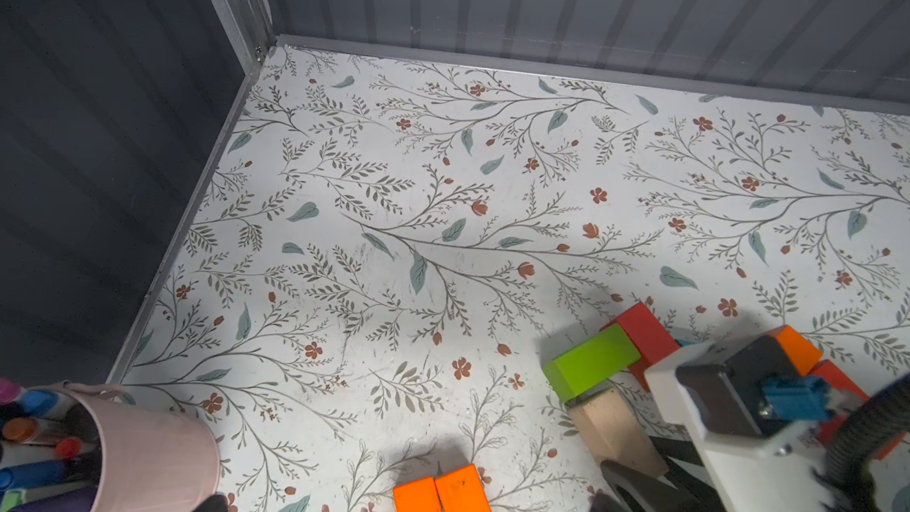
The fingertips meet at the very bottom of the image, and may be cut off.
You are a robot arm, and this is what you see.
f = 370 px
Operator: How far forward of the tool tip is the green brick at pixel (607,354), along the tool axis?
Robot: 167 millimeters.
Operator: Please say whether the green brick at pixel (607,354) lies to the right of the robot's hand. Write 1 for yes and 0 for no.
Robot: 1
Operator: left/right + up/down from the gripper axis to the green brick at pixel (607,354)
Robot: Right by 151 millimeters, down by 67 millimeters.
